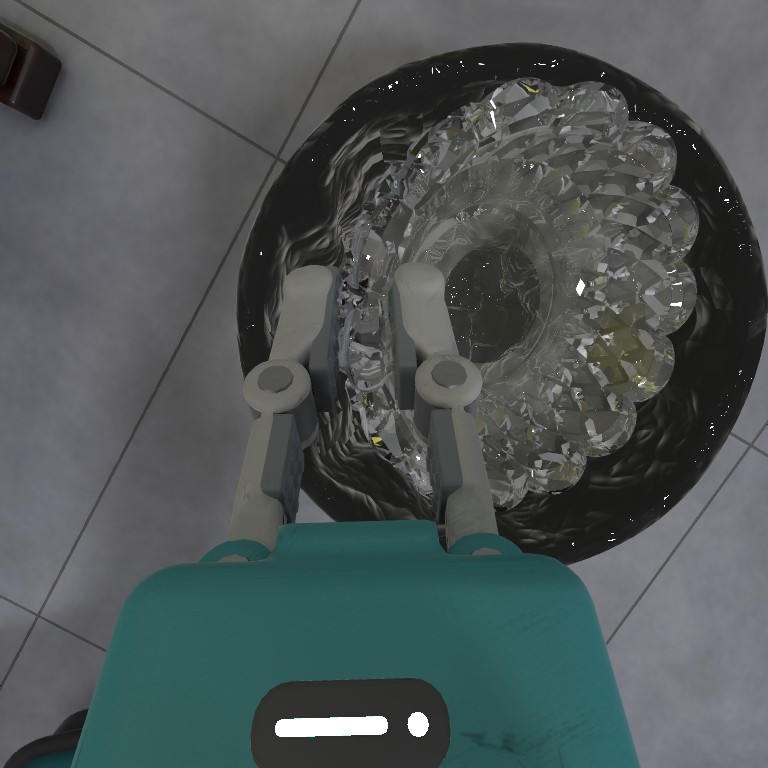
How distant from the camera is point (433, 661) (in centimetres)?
5.2

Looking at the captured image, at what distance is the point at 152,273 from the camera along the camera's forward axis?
536mm

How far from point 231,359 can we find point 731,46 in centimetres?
59.8

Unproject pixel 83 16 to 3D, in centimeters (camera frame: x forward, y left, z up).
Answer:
(49.9, 30.0, 36.6)

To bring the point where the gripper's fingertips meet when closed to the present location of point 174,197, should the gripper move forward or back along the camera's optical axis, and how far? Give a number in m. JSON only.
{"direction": "forward", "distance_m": 0.405}

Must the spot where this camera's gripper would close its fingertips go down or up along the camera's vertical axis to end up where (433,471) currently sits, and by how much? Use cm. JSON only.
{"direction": "down", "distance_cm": 3.1}

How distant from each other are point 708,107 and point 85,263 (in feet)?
2.177

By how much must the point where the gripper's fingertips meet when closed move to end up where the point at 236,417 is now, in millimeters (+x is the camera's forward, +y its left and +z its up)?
(440, 160, -53)

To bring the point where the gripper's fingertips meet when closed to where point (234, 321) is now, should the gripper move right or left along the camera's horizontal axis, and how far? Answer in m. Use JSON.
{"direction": "left", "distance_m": 0.158}

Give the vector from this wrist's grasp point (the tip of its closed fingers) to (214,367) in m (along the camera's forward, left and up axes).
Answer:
(0.432, 0.182, 0.003)

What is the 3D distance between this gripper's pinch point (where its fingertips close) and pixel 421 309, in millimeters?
17

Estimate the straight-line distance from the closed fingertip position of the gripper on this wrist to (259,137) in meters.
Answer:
0.477

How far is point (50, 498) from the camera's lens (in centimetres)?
57.7

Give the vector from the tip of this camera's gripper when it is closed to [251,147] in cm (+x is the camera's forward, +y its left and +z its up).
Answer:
(39.7, 13.2, 22.8)

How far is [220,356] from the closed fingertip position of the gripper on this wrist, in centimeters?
46.4

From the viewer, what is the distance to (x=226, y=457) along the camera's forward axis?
0.566m

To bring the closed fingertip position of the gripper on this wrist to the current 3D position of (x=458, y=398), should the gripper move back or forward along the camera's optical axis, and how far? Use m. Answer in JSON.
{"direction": "back", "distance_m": 0.027}

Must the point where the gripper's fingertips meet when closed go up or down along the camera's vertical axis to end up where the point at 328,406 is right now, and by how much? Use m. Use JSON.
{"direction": "down", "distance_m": 0.020}

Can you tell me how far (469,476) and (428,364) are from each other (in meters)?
0.025

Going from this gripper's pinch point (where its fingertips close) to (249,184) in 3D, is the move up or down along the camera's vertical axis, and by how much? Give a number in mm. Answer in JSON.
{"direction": "up", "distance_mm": 192}
